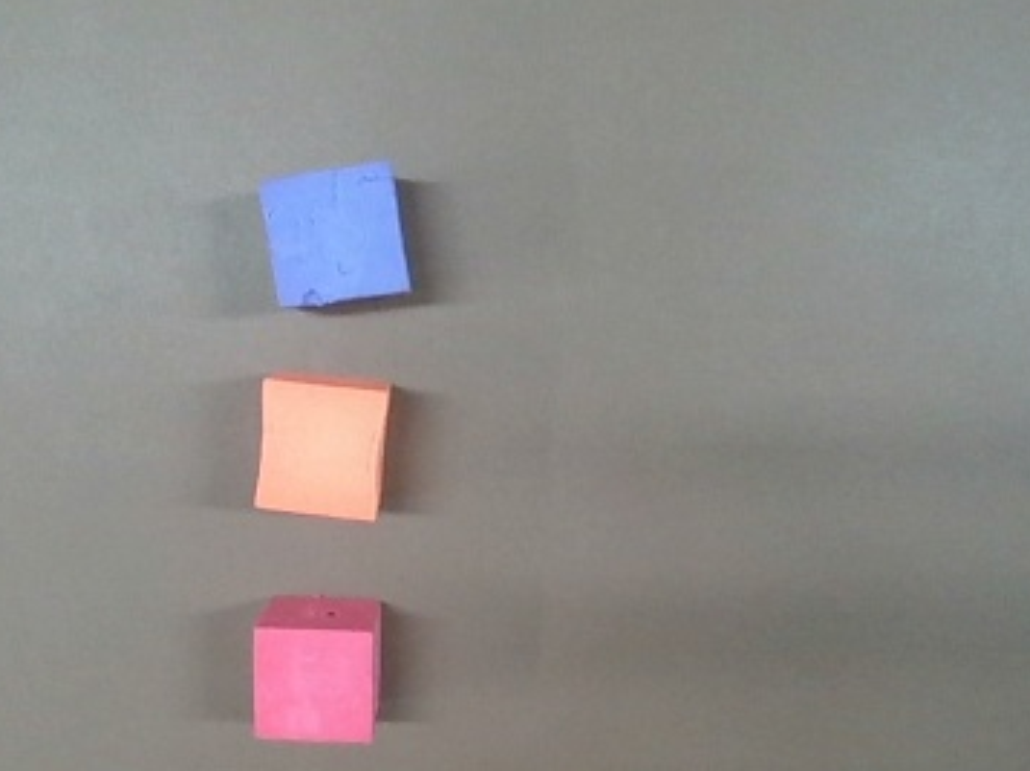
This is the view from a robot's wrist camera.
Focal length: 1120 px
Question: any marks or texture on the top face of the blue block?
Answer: Yes, it has small nicks and scratches on its surface.

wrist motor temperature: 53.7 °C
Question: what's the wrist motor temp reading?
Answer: 53.7 °C

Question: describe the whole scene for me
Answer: Three colored blocks sit in a rough vertical line on a plain gray-brown surface, left of center. From top to bottom they are blue, orange and pink. The right side of the view is empty.

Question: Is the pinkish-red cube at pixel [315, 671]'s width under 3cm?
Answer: no

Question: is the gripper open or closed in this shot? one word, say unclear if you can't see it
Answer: Unclear

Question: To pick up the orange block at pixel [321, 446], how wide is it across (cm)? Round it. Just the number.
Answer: 6

